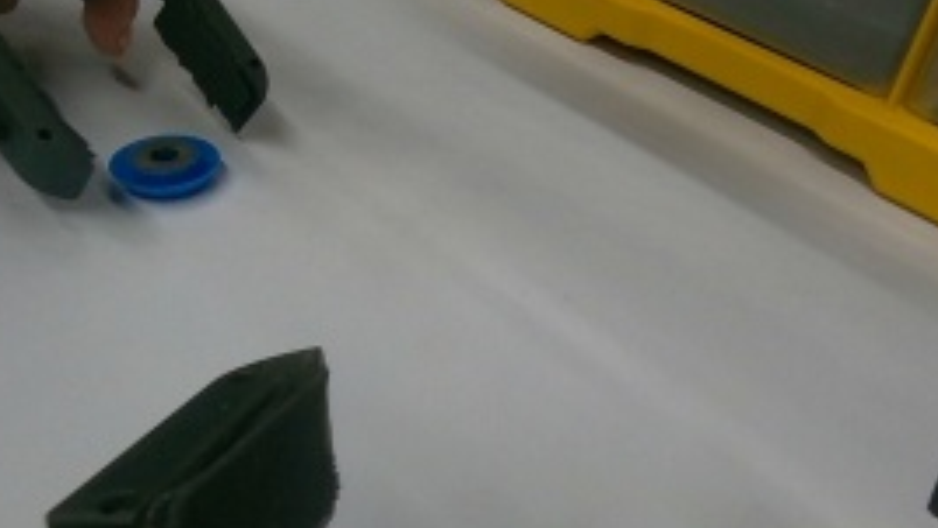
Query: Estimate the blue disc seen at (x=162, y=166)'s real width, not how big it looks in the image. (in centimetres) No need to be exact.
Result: Around 3cm.
